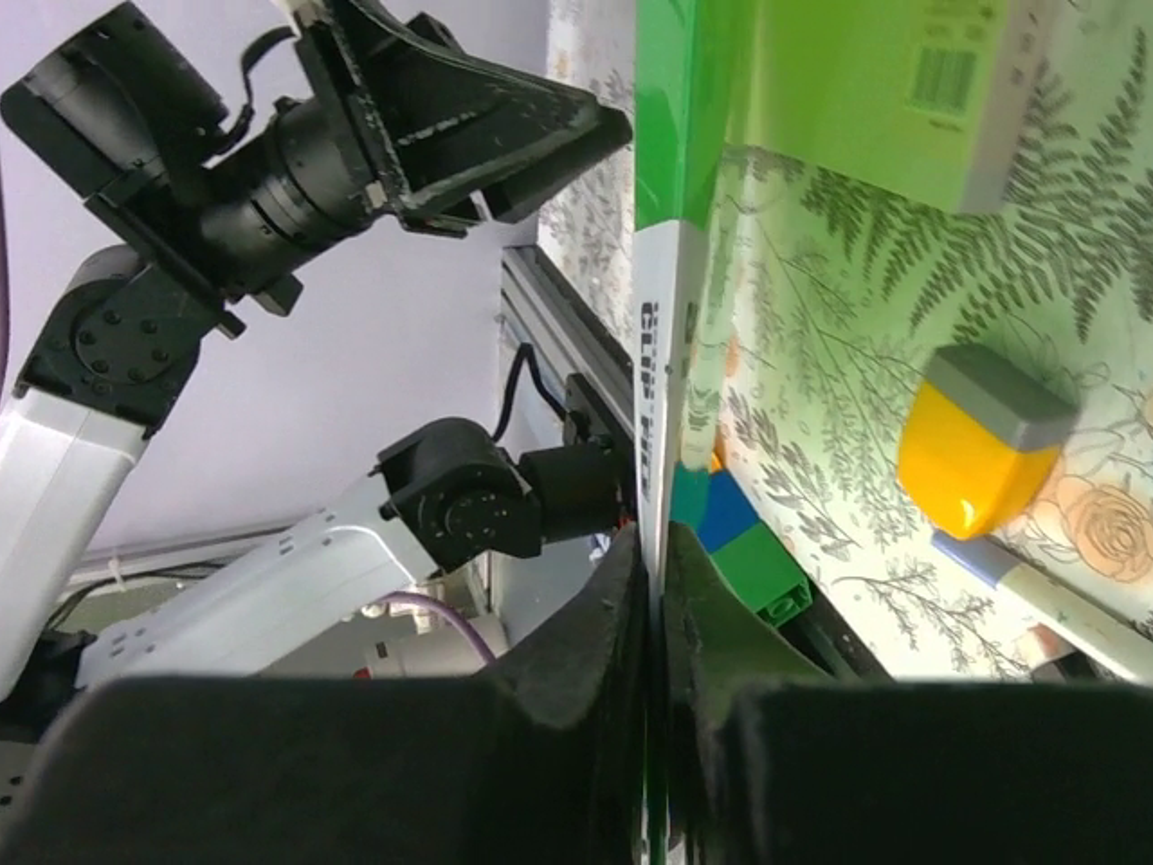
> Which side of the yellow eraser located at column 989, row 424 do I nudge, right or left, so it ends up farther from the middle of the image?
Left
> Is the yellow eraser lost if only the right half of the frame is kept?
No
